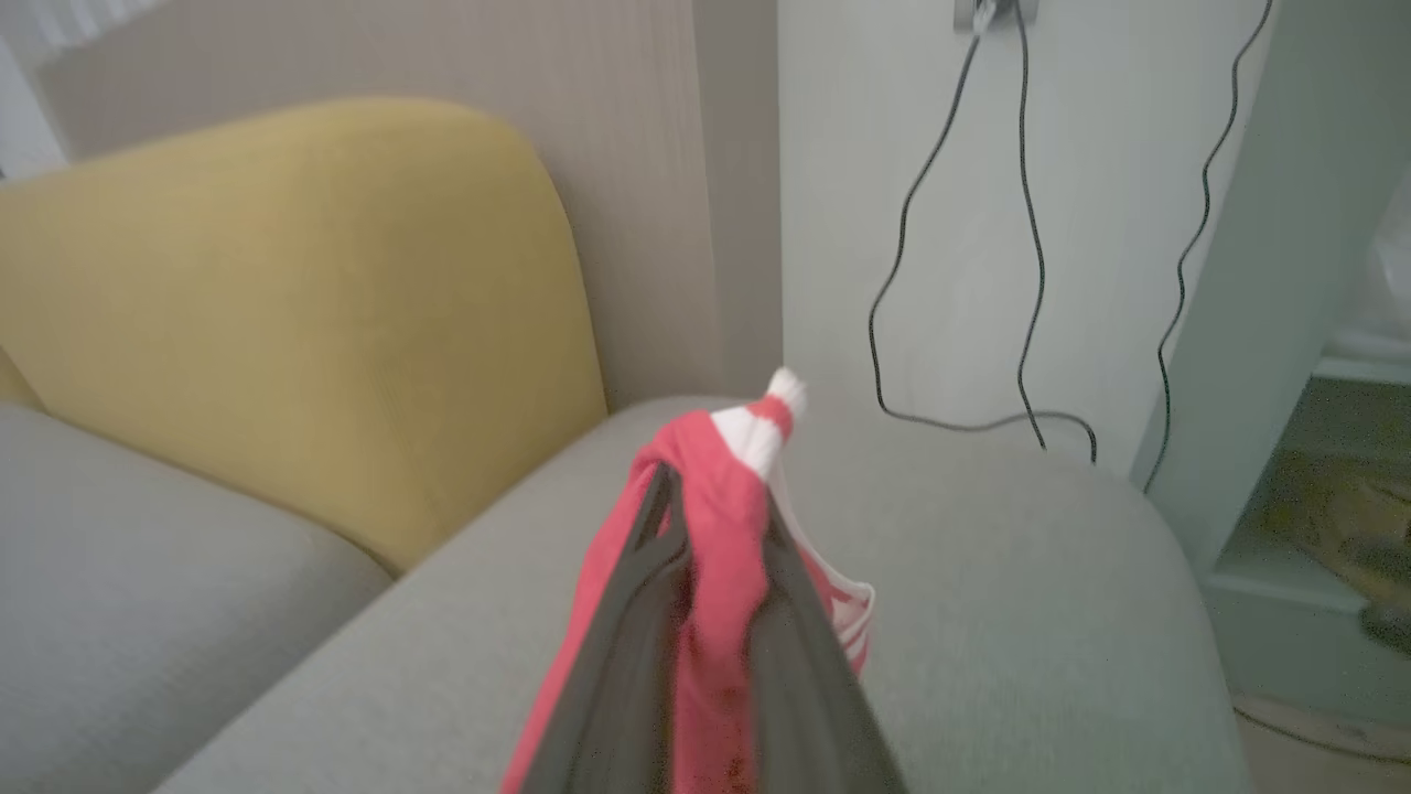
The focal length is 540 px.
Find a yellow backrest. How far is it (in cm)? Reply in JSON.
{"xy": [295, 307], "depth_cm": 41.9}
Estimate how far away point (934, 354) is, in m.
0.743
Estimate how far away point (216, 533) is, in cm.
47.6
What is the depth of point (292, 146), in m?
0.404
